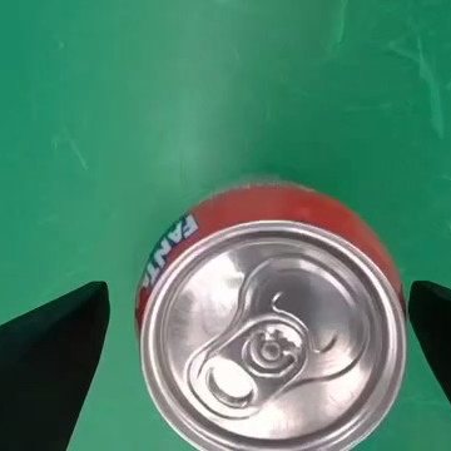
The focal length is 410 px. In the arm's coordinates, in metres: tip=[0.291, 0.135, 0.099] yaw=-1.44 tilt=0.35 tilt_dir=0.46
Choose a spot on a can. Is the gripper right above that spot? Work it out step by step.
Can: at (271, 320)
Where the gripper would land: (260, 300)
Error right in the picture ≈ 0.002 m
Error up in the picture ≈ -0.004 m
Picture right, in the arm's axes = (cos(yaw), sin(yaw)) = (cos(-1.44), sin(-1.44)) = (0.130, -0.991)
Picture up, in the arm's axes = (-sin(yaw), cos(yaw)) = (0.991, 0.130)
Move = error right * picture right + error up * picture up = 0.002 * (0.130, -0.991) + (-0.004) * (0.991, 0.130) = (-0.004, -0.003) m
Target = tip + move = (0.291, 0.135) + (-0.004, -0.003) = (0.287, 0.132) m
Length of the move = sqrt((-0.004)^2 + (-0.003)^2) = 0.005 m
Lined up (within 0.02 m)? 0.005 < 0.02, so yes
